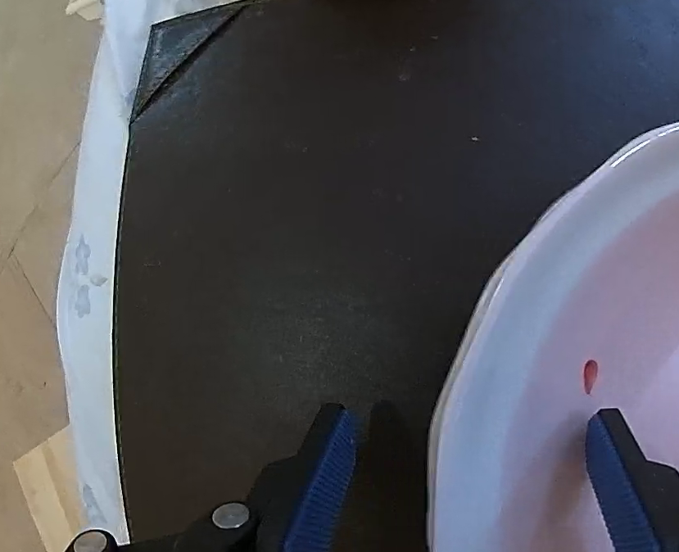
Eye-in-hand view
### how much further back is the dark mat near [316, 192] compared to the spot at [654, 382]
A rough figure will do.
About 2 in.

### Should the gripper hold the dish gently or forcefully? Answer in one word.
Gently

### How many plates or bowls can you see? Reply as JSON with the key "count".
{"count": 1}

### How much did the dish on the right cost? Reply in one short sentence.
I can't tell the dish's price from a photo.

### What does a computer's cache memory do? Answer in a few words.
Stores frequently used data for quick access

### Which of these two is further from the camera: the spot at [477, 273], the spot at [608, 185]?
The spot at [477, 273] is further.

